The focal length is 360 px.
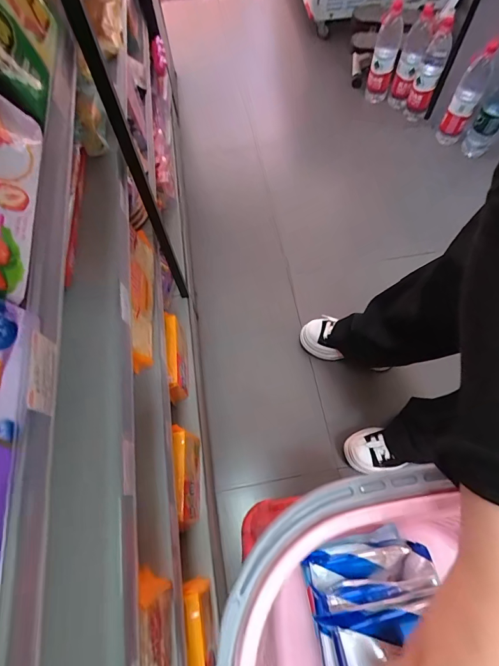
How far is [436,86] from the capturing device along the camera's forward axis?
1328mm

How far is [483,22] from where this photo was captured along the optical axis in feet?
3.844

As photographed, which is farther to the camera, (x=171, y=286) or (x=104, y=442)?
(x=171, y=286)

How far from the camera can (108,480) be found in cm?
55.7

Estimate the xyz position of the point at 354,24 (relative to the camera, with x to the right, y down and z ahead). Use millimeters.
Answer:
(456, -1332, 1590)

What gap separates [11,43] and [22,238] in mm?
193

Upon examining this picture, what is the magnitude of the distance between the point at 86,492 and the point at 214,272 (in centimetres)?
160.5

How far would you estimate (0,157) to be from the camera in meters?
0.283

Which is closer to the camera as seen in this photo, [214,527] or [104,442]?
[104,442]

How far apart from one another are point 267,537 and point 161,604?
1.104 ft

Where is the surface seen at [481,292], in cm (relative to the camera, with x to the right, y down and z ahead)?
(14.6, -2.5, 22.5)

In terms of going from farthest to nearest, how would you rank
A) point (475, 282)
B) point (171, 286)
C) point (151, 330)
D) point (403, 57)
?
point (403, 57) > point (171, 286) > point (151, 330) > point (475, 282)

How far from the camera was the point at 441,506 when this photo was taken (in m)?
0.233

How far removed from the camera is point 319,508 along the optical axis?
9.42 inches

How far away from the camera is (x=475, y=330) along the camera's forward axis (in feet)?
0.749

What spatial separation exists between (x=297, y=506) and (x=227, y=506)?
0.700m

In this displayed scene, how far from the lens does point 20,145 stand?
0.302 metres

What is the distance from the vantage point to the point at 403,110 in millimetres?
1486

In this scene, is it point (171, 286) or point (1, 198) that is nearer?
point (1, 198)

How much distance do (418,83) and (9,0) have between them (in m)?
1.453

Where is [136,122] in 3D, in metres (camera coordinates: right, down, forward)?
(-0.252, -0.468, 0.830)

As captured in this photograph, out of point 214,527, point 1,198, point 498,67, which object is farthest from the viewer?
point 498,67

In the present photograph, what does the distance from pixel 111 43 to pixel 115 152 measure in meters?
0.214
